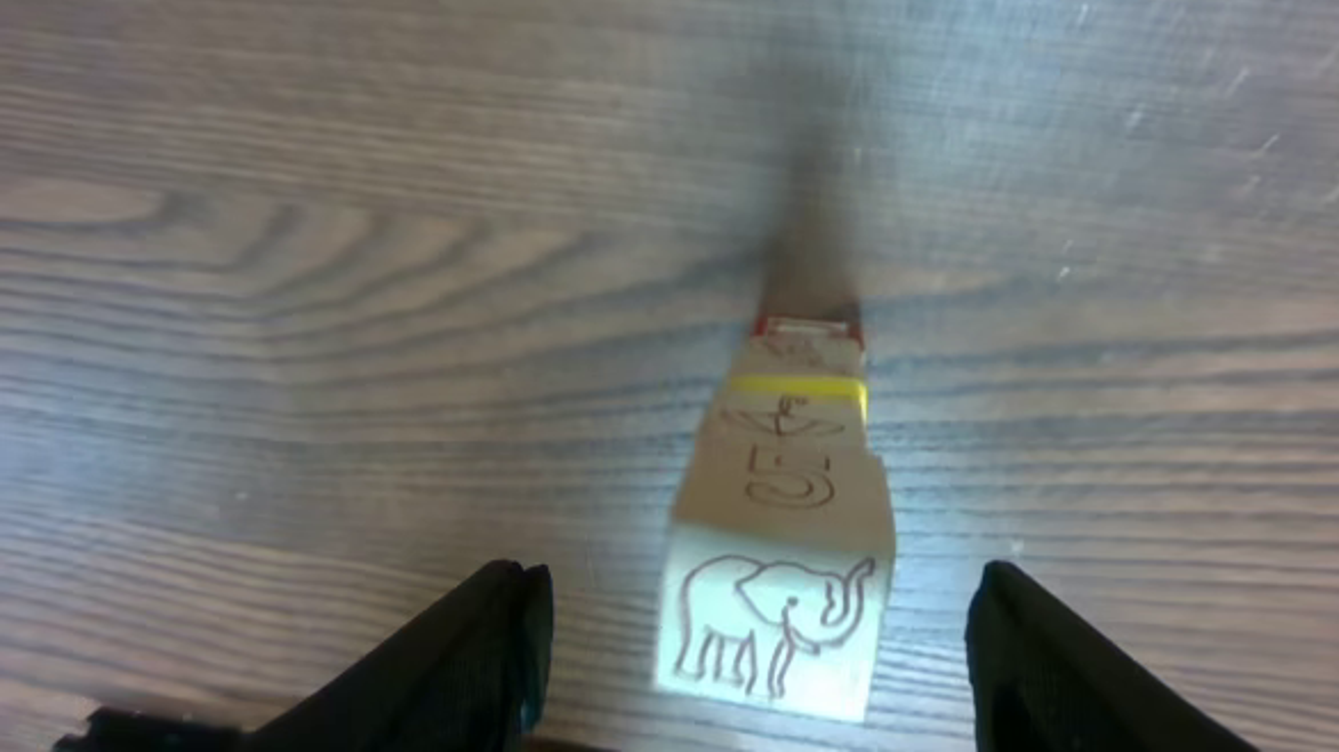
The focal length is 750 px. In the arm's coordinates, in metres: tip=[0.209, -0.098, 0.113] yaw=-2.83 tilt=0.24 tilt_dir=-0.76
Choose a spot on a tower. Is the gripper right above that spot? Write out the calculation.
Tower: at (778, 593)
Spot straight below the gripper: (734, 572)
Offset right in the picture ≈ 0.006 m
Offset up in the picture ≈ -0.002 m
Picture right, in the arm's axes = (cos(yaw), sin(yaw)) = (cos(-2.83), sin(-2.83)) = (-0.952, -0.307)
Picture up, in the arm's axes = (-sin(yaw), cos(yaw)) = (0.307, -0.952)
Move = offset right × picture right + offset up × picture up = 0.006 × (-0.952, -0.307) + (-0.002) × (0.307, -0.952) = (-0.006, 0.000) m
Target = tip + move = (0.209, -0.098) + (-0.006, 0.000) = (0.203, -0.098) m
Distance to move = √((-0.006)² + 0.000²) = 0.006 m
Lined up (within 0.02 m)? 0.006 < 0.02, so yes
